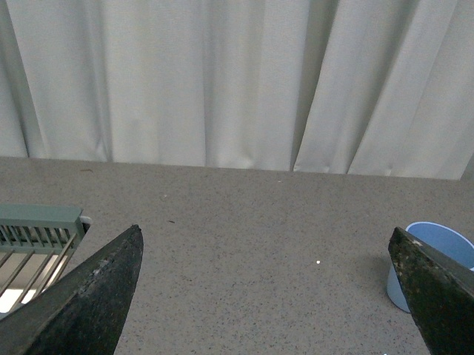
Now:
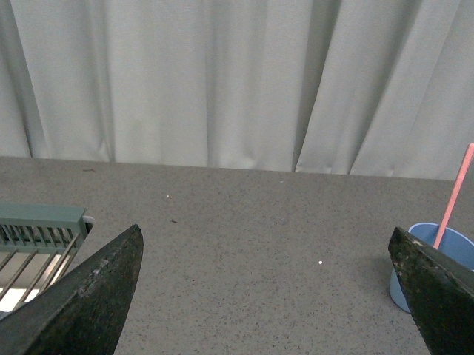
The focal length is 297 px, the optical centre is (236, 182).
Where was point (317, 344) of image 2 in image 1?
[314, 344]
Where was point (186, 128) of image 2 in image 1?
[183, 127]
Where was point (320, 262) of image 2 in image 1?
[318, 261]
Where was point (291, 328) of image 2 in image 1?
[288, 328]
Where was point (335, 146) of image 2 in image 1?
[333, 145]
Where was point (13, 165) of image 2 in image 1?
[10, 165]
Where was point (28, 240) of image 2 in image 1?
[25, 241]
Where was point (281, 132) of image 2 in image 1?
[279, 131]
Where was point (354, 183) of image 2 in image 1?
[352, 182]
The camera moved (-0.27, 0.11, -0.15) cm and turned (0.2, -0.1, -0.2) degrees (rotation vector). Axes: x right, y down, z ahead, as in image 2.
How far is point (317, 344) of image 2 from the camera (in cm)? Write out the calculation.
In image 1: (314, 344)
Lens distortion: small
Without the rotation = (314, 344) rotated by (-0.2, 0.1, 0.2) degrees = (314, 346)
Disparity in x = 314 − 317 = -3 px, too small to triangulate
Depth by eye ≈ 34.8 cm
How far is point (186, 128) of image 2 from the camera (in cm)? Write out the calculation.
In image 1: (183, 127)
Lens distortion: small
Without the rotation = (183, 127) rotated by (-0.2, 0.1, 0.2) degrees = (184, 128)
Disparity in x = 184 − 186 = -2 px, too small to triangulate
Depth by eye ≈ 61.3 cm
